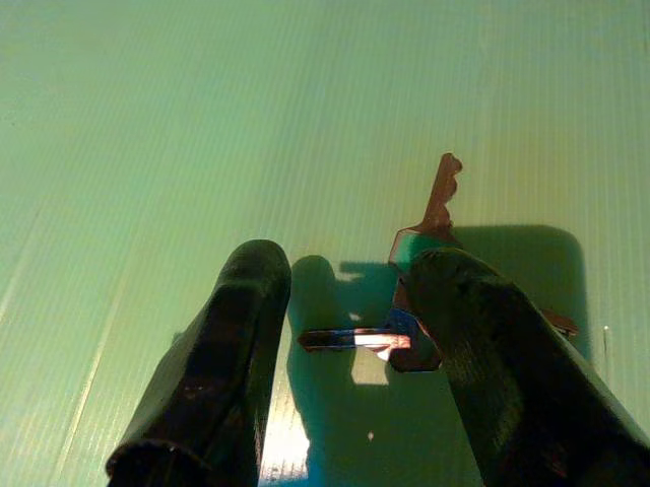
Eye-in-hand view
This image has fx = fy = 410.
Input: Would you say the spot at (343, 121) or the spot at (121, 92) is farther from the camera?
Output: spot at (121, 92)
Input: Would you say the spot at (49, 295) or the spot at (385, 357) is farther from the camera?
Output: spot at (49, 295)
Input: Would you say the spot at (70, 129) or the spot at (62, 385) is farther from the camera?
Output: spot at (70, 129)
